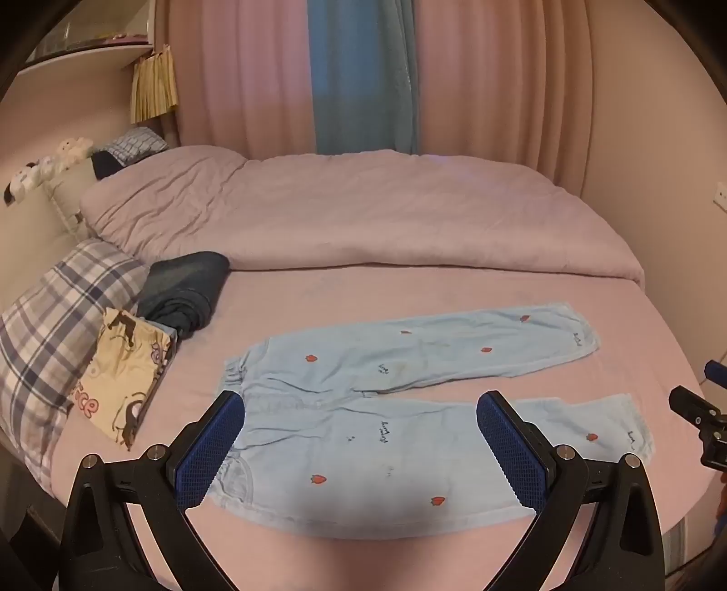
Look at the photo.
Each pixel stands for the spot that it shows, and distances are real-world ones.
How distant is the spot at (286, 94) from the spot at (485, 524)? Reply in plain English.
Straight-line distance, the spot at (485, 524) to the spot at (286, 94): 1.509 m.
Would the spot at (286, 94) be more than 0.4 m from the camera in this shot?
yes
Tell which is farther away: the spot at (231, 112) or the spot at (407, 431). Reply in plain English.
Looking at the spot at (231, 112) and the spot at (407, 431), the one further back is the spot at (231, 112).
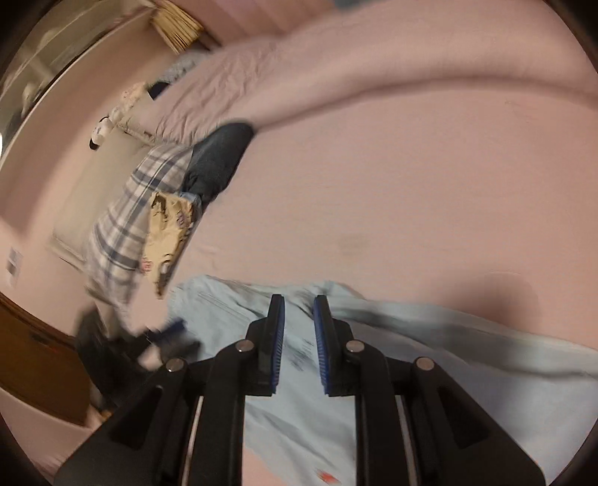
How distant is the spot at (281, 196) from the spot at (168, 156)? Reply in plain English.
Straight-line distance, the spot at (168, 156) to the spot at (281, 196): 0.586 m.
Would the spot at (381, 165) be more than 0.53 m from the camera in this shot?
no
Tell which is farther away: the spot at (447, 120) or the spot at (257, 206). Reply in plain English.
Looking at the spot at (447, 120) and the spot at (257, 206), the one further back is the spot at (257, 206).
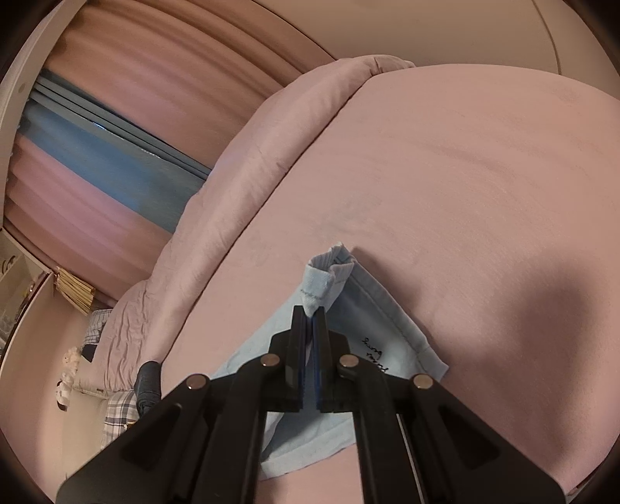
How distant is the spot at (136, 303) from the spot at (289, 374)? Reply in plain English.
Straight-line distance, the spot at (289, 374) to the spot at (136, 303): 1.470 m.
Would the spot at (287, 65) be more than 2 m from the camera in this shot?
no
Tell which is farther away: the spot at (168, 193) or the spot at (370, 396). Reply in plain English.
Looking at the spot at (168, 193) and the spot at (370, 396), the one further back is the spot at (168, 193).
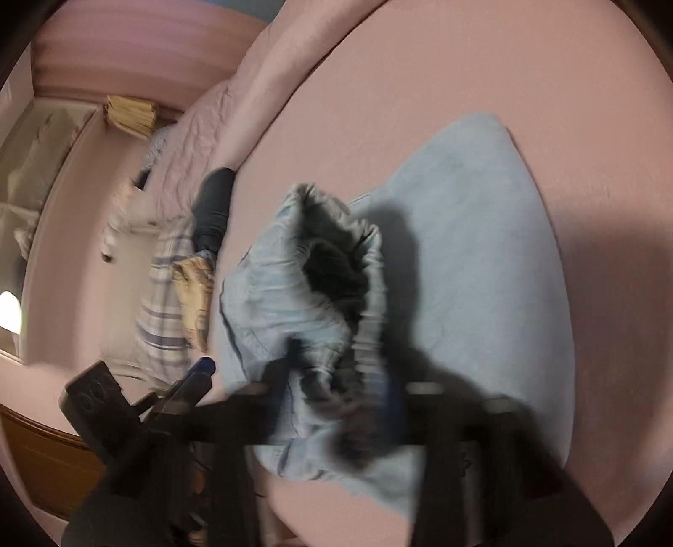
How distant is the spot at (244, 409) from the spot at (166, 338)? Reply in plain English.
Straight-line distance, the spot at (166, 338) to the spot at (244, 409): 0.837 m.
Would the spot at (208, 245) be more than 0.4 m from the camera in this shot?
yes
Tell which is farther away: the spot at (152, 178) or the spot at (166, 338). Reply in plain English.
Looking at the spot at (152, 178) and the spot at (166, 338), the one further back is the spot at (152, 178).
